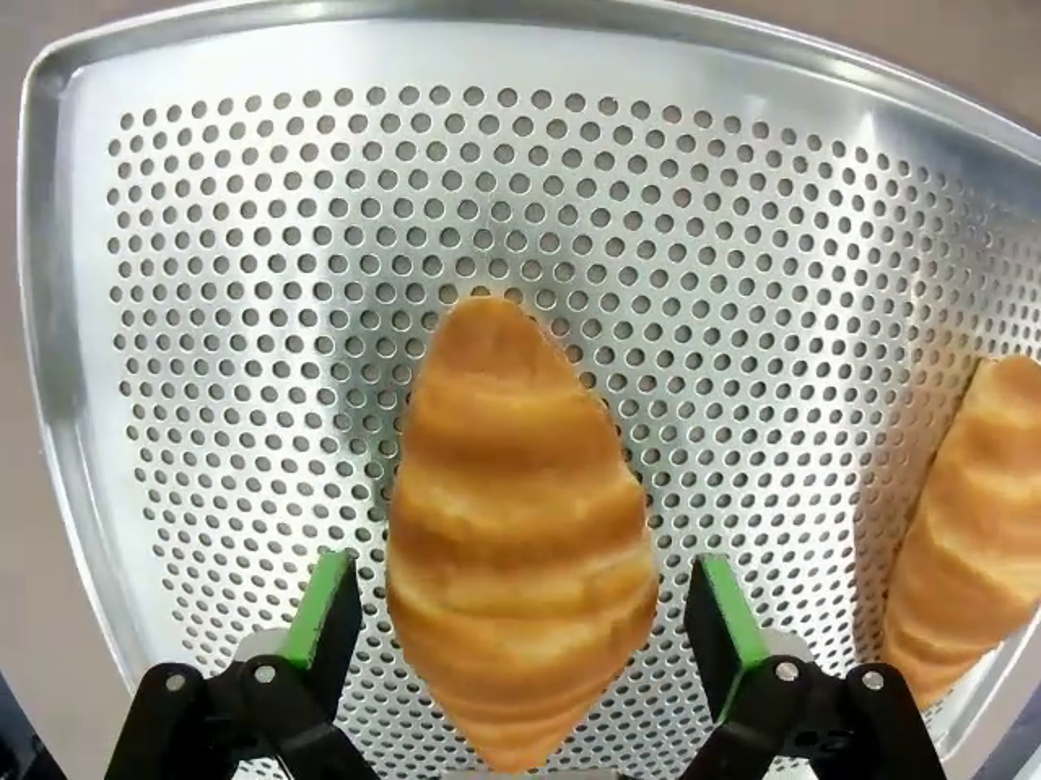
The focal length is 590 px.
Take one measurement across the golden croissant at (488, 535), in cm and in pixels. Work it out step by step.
Actual size: about 5.9 cm
Opposite edges: (388, 553), (643, 509)
Size in pixels = sqrt((643 - 388)^2 + (553 - 509)^2) = 259 px
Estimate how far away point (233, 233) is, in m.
0.136
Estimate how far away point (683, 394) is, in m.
0.154
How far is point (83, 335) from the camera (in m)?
0.140
